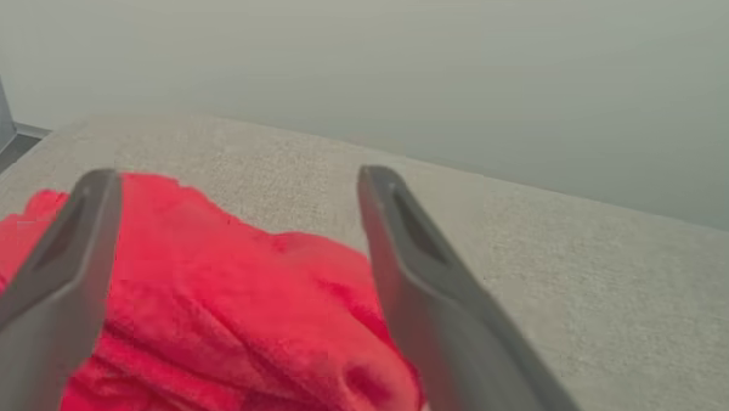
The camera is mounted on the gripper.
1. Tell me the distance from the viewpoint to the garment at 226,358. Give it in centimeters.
Approximately 15.0 centimeters.
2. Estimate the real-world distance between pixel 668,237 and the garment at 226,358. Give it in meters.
Around 0.308 meters.
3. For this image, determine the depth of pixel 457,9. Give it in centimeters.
Close to 56.7 centimeters.
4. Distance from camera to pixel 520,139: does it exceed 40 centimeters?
yes
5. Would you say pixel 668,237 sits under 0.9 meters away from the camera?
yes
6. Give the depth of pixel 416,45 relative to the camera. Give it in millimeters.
Depth: 596 millimeters.
